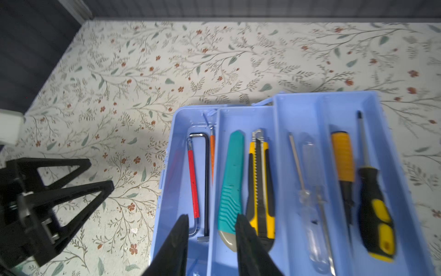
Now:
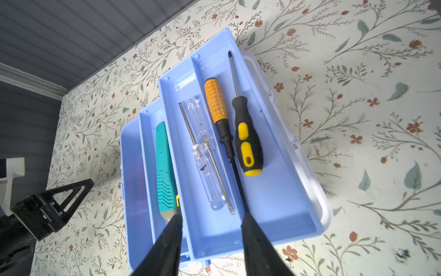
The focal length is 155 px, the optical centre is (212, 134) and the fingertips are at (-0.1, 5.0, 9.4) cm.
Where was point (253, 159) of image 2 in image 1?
[392, 247]
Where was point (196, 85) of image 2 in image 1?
[313, 124]
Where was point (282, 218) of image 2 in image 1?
out of view
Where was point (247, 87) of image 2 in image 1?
[376, 159]
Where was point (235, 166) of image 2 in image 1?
[350, 234]
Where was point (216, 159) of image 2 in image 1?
[326, 216]
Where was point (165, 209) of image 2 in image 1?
[227, 230]
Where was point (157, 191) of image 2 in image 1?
[220, 205]
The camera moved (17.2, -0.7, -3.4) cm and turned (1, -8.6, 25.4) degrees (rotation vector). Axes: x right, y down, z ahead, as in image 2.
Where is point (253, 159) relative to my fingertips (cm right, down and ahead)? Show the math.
In image 1: (392, 247)
Lens distortion: small
Corrected for the turn = (392, 247) rotated by (-1, 8.6, -25.4) degrees = (506, 162)
Parallax in x = 506 - 253 = 253 px
Pixels from centre = 506 - 212 = 294 px
Depth = (focal length · move right - pixels from centre · move ahead) / parallax = (155 · 17.2 - 294 · (-3.4)) / 253 = (2666 - (-999.6)) / 253 = 3665.6 / 253 = 14.5 cm
Right of the camera = (x - centre x) · depth / focal length = (253 - 212) · 14.5 / 155 = 3.8 cm
Down from the camera = (y - centre y) · depth / focal length = (159 - 134) · 14.5 / 155 = 2.3 cm
Offset = (right, down, depth) - fingertips = (3.8, 2.3, 14.5) - (-0.1, 5.0, 9.4) = (3.9, -2.7, 5.1) cm
Between the fingers? no
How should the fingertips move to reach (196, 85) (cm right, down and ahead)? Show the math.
In image 1: (313, 124)
Lens distortion: small
Corrected for the turn = (313, 124) rotated by (-1, 8.6, -25.4) degrees = (333, 73)
Parallax in x = 333 - 196 = 137 px
Pixels from centre = 333 - 212 = 121 px
Depth = (focal length · move right - pixels from centre · move ahead) / parallax = (155 · 17.2 - 121 · (-3.4)) / 137 = (2666 - (-411.4)) / 137 = 3077.4 / 137 = 22.5 cm
Right of the camera ≈ -2.3 cm
Down from the camera ≈ -6.7 cm
Offset = (right, down, depth) - fingertips = (-2.3, -6.7, 22.5) - (-0.1, 5.0, 9.4) = (-2.2, -11.7, 13.1) cm
Between the fingers? no
